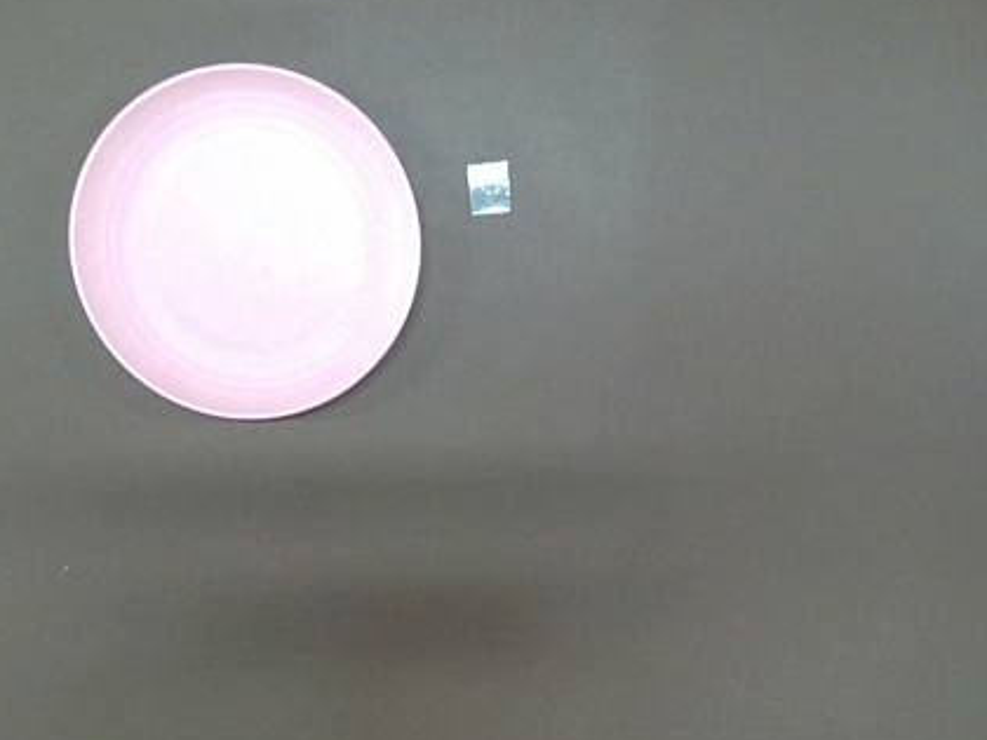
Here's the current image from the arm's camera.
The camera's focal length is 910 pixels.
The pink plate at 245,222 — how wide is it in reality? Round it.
About 8 inches.
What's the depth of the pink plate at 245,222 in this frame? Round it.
Approximately 21 inches.
